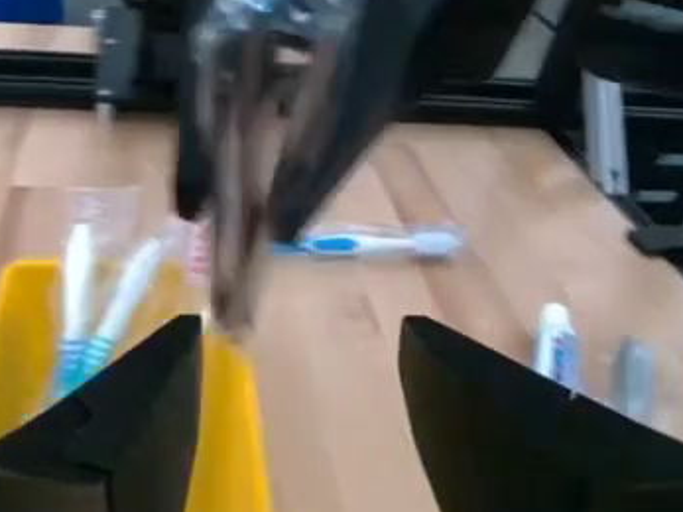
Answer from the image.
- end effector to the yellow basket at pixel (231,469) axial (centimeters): 12.4
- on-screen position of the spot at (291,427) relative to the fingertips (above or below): below
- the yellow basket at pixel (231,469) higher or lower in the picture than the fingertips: lower
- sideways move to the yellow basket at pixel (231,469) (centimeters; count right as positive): -1.7
